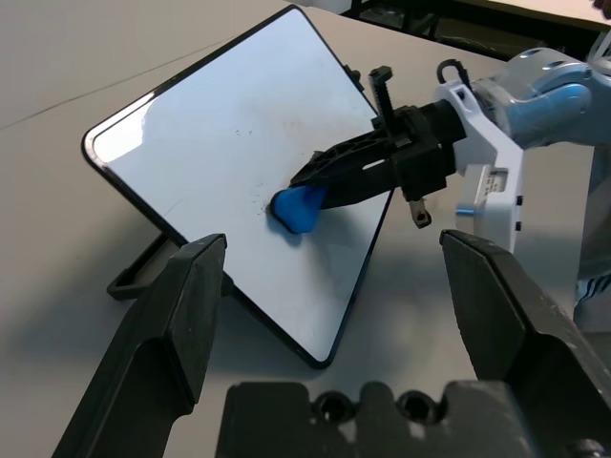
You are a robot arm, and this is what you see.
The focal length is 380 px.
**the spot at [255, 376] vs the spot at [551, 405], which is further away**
the spot at [255, 376]

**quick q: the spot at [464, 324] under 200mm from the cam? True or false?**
true

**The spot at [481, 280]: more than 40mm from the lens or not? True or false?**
true

